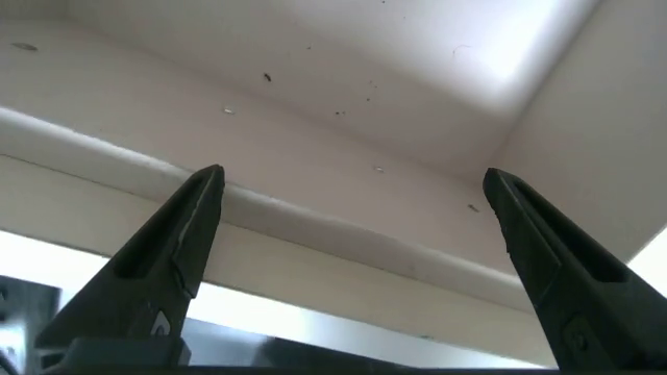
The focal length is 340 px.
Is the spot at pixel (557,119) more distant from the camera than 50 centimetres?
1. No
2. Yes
1. No
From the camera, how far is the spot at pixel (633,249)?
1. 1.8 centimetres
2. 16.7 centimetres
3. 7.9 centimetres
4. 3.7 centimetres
2. 16.7 centimetres
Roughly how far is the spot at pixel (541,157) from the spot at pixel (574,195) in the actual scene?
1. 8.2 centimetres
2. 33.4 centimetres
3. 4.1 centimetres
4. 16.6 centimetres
3. 4.1 centimetres
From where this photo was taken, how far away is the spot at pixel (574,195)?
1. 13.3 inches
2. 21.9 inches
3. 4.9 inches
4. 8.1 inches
4. 8.1 inches
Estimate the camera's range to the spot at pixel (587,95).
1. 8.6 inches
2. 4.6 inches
1. 8.6 inches
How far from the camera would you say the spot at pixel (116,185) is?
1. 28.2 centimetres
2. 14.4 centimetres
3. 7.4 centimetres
2. 14.4 centimetres
